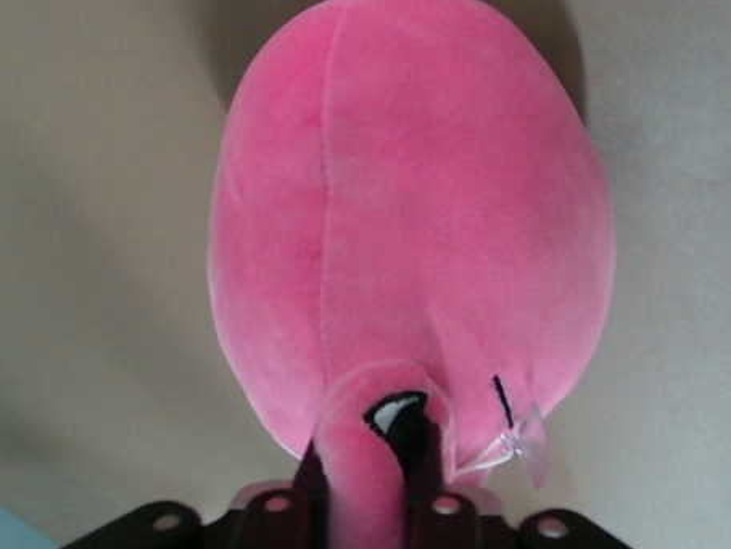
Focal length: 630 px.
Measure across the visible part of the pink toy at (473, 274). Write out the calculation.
Real span ≈ 12.5 cm
Endpoints: (227, 356), (613, 229)
Span in pixels = √((613 − 227)² + (356 − 229)²) = 406 px
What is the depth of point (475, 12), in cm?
17.8
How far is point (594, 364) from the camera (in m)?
0.34
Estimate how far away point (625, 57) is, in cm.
22.0
